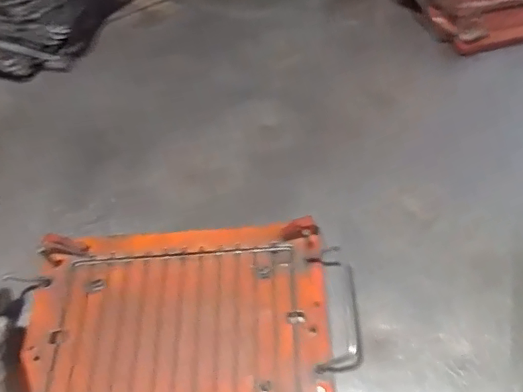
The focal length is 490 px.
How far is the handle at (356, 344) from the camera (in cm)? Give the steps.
Edge pixels: (342, 261), (338, 373)
Actual span ~ 11.9 cm
Span in pixels = sqrt((342 - 338)**2 + (373 - 261)**2) = 112 px
Distance = focal length * actual span / span in pixels = 490 * 11.9 / 112 = 52.1 cm
